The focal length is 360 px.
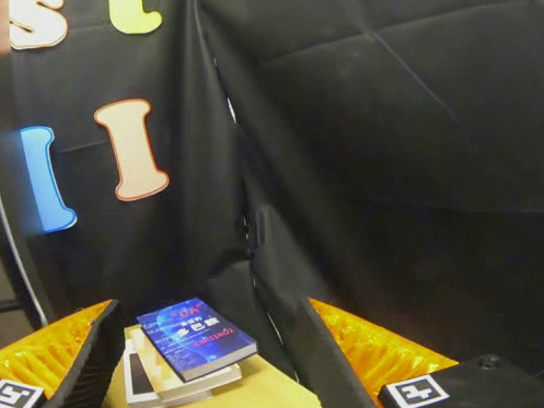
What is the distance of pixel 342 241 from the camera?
0.841 metres

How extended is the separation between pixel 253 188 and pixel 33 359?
98.4 cm

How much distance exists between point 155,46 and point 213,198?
1.826ft

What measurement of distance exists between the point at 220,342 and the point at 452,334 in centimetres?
49.3

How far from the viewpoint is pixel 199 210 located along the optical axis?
1058 millimetres

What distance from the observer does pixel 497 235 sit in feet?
1.704

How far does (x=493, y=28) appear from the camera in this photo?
394mm

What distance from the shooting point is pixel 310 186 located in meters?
0.866

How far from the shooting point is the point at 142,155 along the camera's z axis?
92.5cm

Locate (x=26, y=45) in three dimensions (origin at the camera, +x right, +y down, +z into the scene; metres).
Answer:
(-0.615, -0.449, 0.645)

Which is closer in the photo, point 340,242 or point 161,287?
point 340,242

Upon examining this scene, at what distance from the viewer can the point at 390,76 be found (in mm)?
574

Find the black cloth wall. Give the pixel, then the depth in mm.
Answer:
(469, 118), 492 mm

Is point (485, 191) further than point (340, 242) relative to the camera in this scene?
No

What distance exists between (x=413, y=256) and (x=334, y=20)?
0.561 m

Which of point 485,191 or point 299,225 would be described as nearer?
point 485,191

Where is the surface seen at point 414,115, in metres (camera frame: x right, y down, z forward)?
(0.258, -0.166, 0.570)

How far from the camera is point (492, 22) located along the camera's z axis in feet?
1.276
